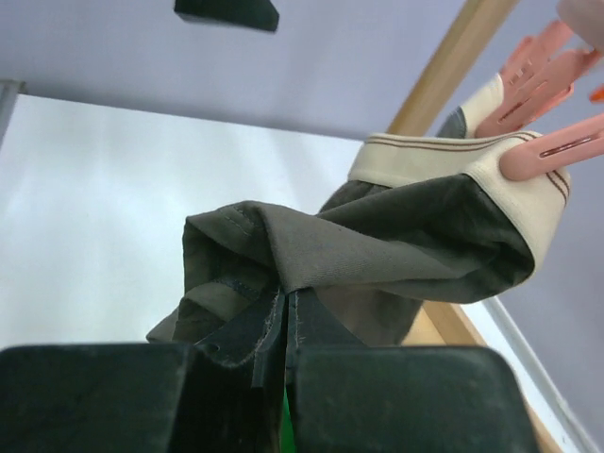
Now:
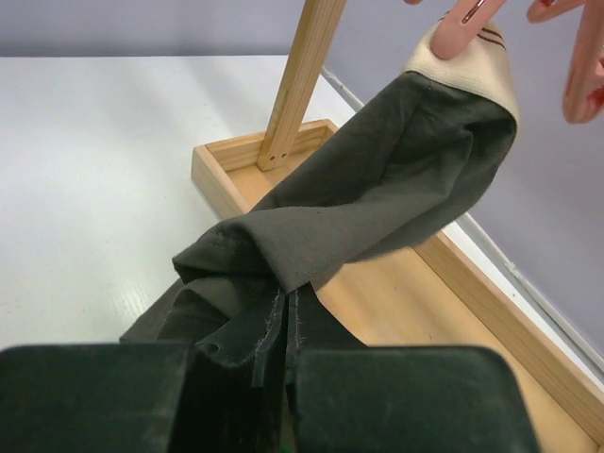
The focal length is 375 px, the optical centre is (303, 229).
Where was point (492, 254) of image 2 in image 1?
[542, 385]
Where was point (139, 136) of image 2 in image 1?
[219, 196]
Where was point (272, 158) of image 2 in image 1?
hidden
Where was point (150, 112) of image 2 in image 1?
[233, 176]
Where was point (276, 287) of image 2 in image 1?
on the gripper
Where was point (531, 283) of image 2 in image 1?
[586, 431]
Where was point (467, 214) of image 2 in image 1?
[521, 335]
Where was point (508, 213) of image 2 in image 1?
[566, 346]
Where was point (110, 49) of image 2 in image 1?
[213, 114]
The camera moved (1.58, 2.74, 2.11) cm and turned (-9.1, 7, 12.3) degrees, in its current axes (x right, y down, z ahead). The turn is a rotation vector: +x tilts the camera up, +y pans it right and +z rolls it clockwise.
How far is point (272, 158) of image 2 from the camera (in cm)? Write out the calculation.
Same point in image 1: hidden, so can't triangulate
Depth ≈ 53.4 cm
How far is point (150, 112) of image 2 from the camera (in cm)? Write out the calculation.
Same point in image 1: (233, 176)
Lens distortion: small
With the camera's turn undone = (233, 176) rotated by (9.1, -7, -12.3) degrees = (164, 134)
Parallax in y = 134 − 112 = 22 px
Pixels from centre = 134 − 229 = -95 px
Depth = (focal length × move down − pixels from centre × move ahead) / parallax = (375 × 2.74 − (-95) × 2.11) / 22 = (1027.5 − (-200.45)) / 22 = 1227.95 / 22 = 55.8 cm
